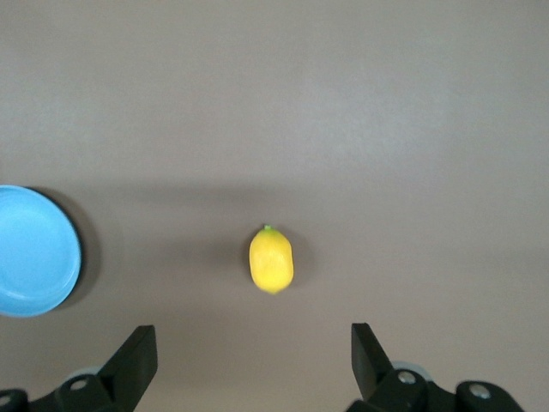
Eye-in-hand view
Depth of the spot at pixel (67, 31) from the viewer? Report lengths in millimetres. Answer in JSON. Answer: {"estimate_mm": 452}
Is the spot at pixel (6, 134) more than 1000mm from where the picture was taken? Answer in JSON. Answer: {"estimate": false}
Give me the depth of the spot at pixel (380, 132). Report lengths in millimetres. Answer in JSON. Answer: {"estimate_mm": 451}
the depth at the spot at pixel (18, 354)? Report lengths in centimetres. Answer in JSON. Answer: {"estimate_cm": 53.1}
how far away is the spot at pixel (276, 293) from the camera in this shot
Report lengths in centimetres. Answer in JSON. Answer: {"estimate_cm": 49.4}
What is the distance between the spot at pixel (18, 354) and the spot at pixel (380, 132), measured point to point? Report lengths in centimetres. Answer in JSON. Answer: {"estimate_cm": 65.7}
